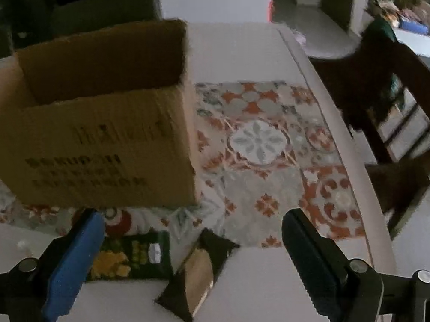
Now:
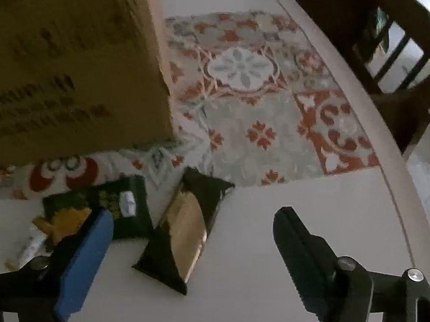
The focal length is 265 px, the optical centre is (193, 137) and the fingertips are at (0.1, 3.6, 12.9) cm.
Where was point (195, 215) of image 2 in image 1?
[206, 267]
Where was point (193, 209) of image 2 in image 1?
[205, 262]
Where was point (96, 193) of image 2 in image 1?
[129, 242]
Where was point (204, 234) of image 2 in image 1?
[211, 282]
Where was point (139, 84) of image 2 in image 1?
[173, 167]
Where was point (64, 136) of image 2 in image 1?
[106, 192]
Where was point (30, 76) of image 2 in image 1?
[85, 151]
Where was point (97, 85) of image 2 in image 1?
[139, 164]
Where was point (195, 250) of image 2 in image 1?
[203, 293]
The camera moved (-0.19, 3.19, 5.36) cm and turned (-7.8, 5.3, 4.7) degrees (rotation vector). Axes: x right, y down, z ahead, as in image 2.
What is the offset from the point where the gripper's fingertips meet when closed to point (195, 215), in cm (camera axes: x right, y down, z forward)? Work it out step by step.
Match in image 1: (206, 267)
Lens distortion: too large to triangulate
Estimated depth ≈ 17.3 cm
Right of the camera ≈ 0.1 cm
Down from the camera ≈ 5.3 cm
From the fingertips = (right, down, depth) - fingertips = (0.1, 5.3, 17.3) - (0.1, 3.6, 12.9) = (0.0, 1.7, 4.4) cm
Between the fingers? no
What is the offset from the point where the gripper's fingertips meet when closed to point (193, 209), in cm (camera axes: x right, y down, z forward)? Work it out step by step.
Match in image 1: (205, 262)
Lens distortion: too large to triangulate
Estimated depth ≈ 17.6 cm
Right of the camera = (x - centre x) · depth / focal length = (193 - 193) · 17.6 / 265 = 0.0 cm
Down from the camera = (y - centre y) · depth / focal length = (209 - 137) · 17.6 / 265 = 4.8 cm
From the fingertips = (right, down, depth) - fingertips = (0.0, 4.8, 17.6) - (0.1, 3.6, 12.9) = (-0.1, 1.2, 4.7) cm
Between the fingers? no
